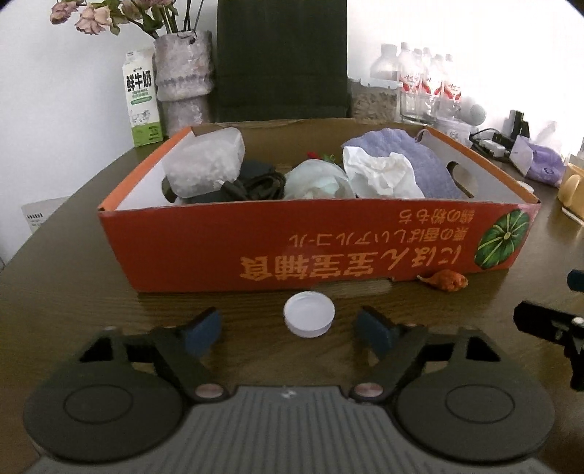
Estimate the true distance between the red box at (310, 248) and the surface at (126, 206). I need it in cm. ~12.8 centimeters
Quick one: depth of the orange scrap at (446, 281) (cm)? ~17.6 centimeters
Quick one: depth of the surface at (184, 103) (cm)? ~48.9 centimeters
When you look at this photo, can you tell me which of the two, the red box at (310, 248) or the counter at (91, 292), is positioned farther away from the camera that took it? the counter
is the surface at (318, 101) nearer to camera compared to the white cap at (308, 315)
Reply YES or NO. NO
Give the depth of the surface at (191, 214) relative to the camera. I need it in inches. ~5.5 inches
